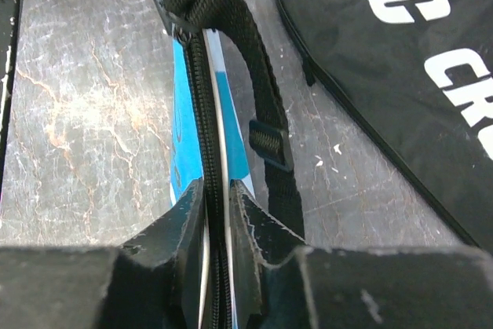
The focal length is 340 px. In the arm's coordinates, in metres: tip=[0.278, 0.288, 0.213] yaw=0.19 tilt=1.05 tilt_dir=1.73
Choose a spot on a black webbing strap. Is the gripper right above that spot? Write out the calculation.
Black webbing strap: at (212, 9)
Going straight down, the gripper lands at: (217, 186)
Gap right in the picture ≈ -0.003 m
Gap up in the picture ≈ 0.058 m
Picture right, in the arm's axes = (cos(yaw), sin(yaw)) = (cos(0.19), sin(0.19)) = (0.982, 0.189)
Picture up, in the arm's axes = (-sin(yaw), cos(yaw)) = (-0.189, 0.982)
Move = gap right × picture right + gap up × picture up = -0.003 × (0.982, 0.189) + 0.058 × (-0.189, 0.982) = (-0.014, 0.056) m
New position = tip + move = (0.278, 0.288) + (-0.014, 0.056) = (0.264, 0.344) m
Length of the move = √((-0.014)² + 0.056²) = 0.058 m
Lined up (within 0.02 m)? 0.058 ≥ 0.02, so no
